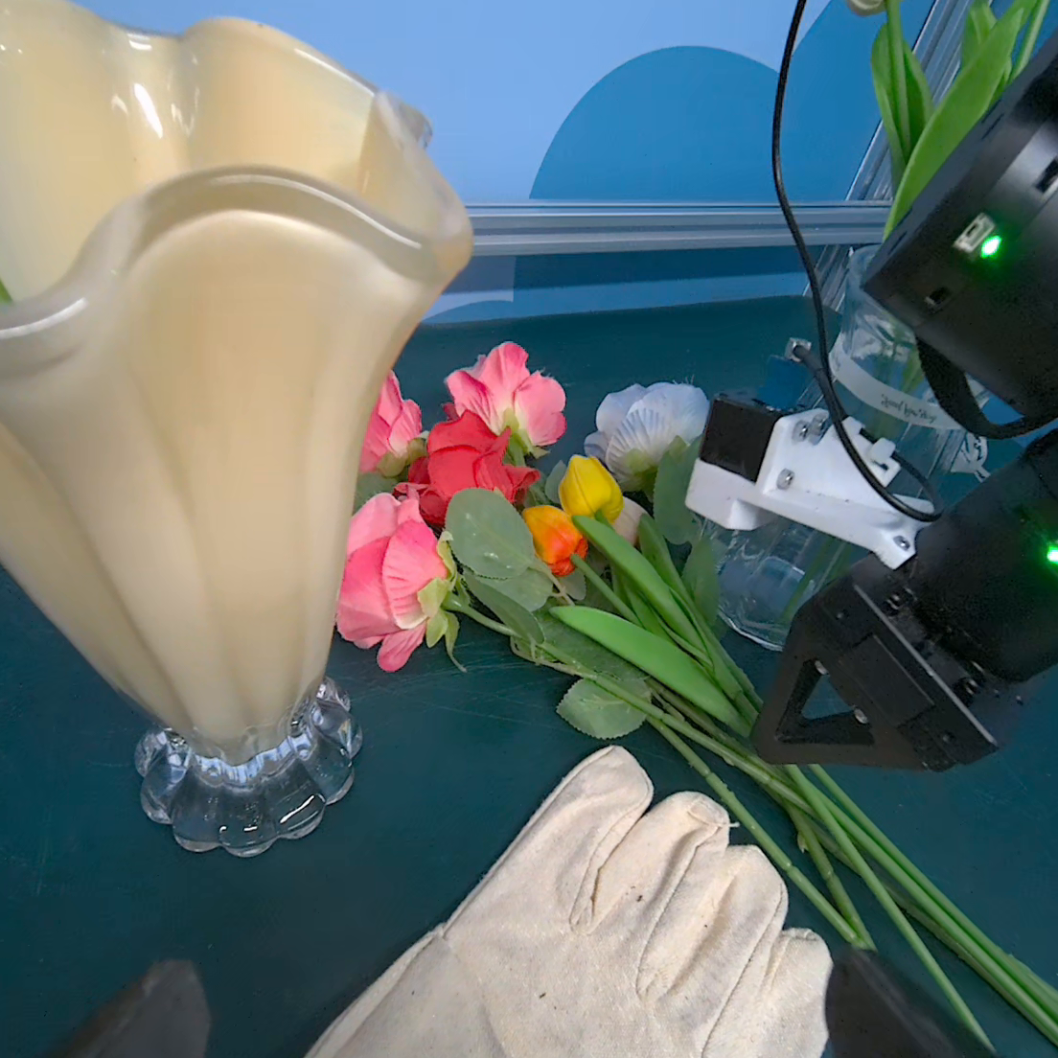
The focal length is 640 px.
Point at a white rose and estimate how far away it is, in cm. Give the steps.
Location: (647, 418)
Endpoints: (613, 393), (669, 446)
Size in pixels = sqrt((669 - 613)**2 + (446 - 393)**2) = 77 px
Physical size ~ 5.0 cm
Depth = focal length * physical size / size in pixels = 640 * 5.0 / 77 = 41.6 cm
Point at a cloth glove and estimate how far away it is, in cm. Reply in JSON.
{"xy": [609, 993], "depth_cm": 24.0}
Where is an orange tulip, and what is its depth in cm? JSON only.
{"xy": [558, 538], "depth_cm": 34.6}
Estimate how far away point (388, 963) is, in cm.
23.8
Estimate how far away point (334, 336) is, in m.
0.119
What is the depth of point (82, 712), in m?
0.276
